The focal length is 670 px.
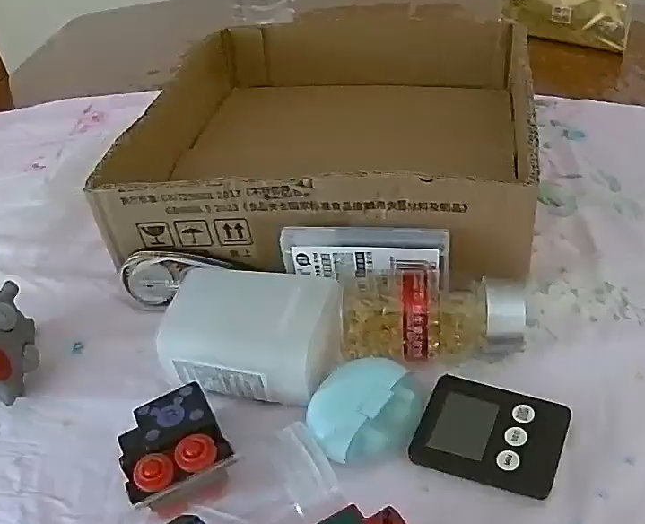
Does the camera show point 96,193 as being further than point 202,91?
No

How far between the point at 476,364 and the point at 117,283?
0.232 meters

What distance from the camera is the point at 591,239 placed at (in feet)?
1.312

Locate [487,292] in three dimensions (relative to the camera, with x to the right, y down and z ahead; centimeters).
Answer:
(8.0, 1.4, 31.9)

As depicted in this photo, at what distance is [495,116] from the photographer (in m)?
0.501

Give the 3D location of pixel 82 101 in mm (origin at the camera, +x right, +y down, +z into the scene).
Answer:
(-240, -163, 623)

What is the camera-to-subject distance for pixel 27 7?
1.533 meters

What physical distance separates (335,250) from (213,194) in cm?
7.2

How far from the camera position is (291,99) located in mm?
551

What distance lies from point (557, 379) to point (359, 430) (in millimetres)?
110

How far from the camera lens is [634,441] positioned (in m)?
0.289

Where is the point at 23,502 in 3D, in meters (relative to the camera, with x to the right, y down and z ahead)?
(-0.159, 0.116, 0.305)

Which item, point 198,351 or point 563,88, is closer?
point 198,351

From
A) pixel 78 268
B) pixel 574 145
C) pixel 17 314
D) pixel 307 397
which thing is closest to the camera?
pixel 307 397

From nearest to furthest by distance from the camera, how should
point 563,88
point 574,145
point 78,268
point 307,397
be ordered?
point 307,397 → point 78,268 → point 574,145 → point 563,88

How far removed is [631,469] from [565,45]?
1.605 feet

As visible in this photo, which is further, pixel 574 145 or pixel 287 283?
pixel 574 145

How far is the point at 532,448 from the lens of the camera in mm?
287

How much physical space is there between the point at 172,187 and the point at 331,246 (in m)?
0.092

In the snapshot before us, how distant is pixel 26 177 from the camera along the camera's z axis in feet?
1.742

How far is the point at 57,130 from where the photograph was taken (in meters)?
0.591

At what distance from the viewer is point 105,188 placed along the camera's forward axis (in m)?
0.362

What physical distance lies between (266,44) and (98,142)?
0.544 ft
